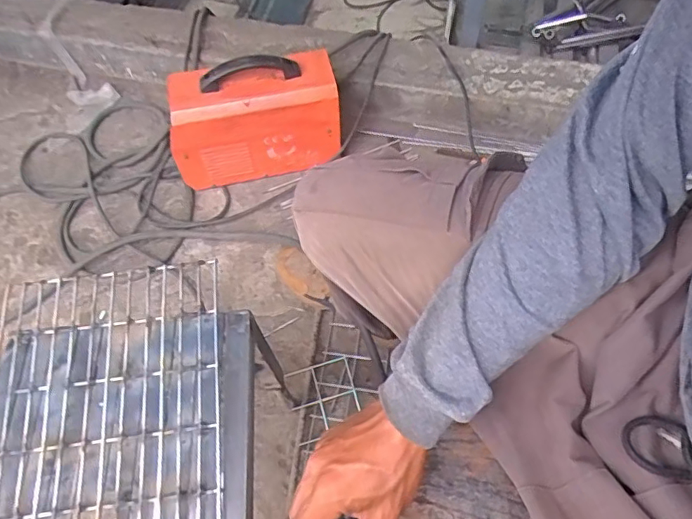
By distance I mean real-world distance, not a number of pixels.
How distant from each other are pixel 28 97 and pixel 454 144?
3.293ft

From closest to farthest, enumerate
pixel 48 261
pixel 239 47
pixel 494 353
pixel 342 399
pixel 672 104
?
1. pixel 672 104
2. pixel 494 353
3. pixel 342 399
4. pixel 48 261
5. pixel 239 47

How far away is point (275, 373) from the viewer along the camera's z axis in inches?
26.51

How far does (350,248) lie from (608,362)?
218mm

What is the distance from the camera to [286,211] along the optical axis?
1.063 m

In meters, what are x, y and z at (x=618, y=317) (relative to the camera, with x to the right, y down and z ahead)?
(0.202, 0.043, 0.395)

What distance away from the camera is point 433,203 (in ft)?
1.457

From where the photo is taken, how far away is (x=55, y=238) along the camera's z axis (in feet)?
3.494

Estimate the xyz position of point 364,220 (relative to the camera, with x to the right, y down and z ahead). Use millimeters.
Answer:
(16, -34, 454)

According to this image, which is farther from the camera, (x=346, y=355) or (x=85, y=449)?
(x=346, y=355)

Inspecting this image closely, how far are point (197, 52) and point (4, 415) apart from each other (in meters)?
0.896

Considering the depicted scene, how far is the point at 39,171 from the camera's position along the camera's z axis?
1.133 metres

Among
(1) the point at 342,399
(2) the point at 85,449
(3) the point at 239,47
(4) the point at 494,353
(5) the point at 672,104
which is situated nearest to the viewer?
(5) the point at 672,104

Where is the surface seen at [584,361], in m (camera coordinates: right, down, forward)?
(0.187, 0.079, 0.417)

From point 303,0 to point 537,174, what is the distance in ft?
5.595

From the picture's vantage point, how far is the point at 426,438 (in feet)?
1.284

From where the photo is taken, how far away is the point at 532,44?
137.2 centimetres

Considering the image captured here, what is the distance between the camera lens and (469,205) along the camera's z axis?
0.414m

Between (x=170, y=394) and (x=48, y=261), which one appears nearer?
(x=170, y=394)

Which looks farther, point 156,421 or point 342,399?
point 342,399

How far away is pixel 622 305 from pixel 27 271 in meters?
1.064

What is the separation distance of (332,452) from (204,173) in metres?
0.773

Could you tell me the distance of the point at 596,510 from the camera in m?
0.361
